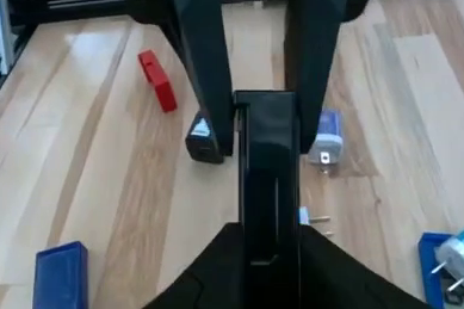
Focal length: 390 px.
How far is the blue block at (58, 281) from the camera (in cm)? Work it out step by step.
Actual size ≈ 3.7 cm
Edge pixels: (35, 281), (86, 281)
Size in pixels = 86 − 35 = 51 px
Distance = focal length × actual size ÷ size in pixels = 390 × 3.7 ÷ 51 = 28.3 cm
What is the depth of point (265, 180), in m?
0.096
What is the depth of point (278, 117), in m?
0.098
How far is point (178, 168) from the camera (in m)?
0.347
